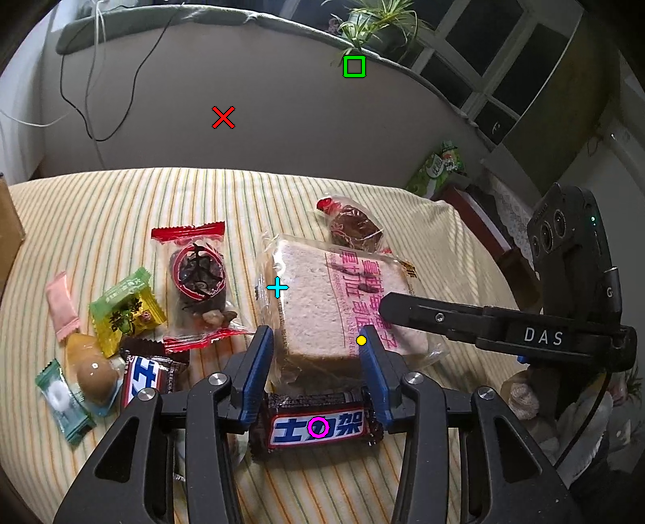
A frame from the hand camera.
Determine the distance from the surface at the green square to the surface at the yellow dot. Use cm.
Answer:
About 61.5 cm.
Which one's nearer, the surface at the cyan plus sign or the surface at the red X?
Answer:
It looks like the surface at the cyan plus sign is nearer.
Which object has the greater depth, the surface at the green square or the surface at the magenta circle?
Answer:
It's the surface at the green square.
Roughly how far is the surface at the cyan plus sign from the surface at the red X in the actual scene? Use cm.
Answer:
About 51.1 cm, straight-line.
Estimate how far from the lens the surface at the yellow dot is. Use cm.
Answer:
Estimated at 11.2 cm.
